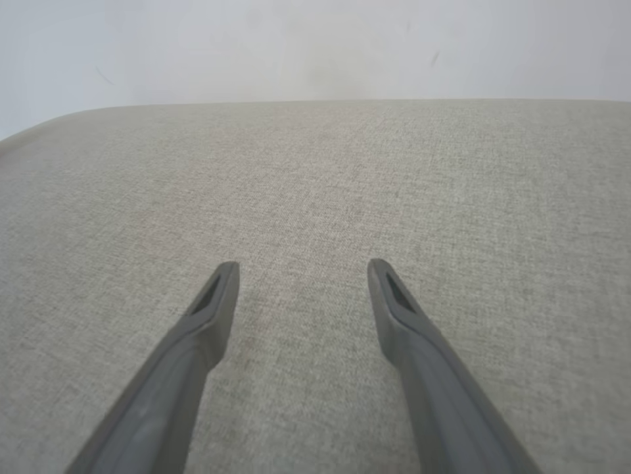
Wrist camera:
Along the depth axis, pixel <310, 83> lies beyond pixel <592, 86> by twelve centimetres.
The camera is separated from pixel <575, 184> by fourteen centimetres.
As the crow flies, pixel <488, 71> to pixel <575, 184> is thirty-one centimetres.
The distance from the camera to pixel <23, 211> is twenty-one centimetres.
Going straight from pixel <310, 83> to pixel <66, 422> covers forty-eight centimetres.
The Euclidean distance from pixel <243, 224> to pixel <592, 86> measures forty-three centimetres.
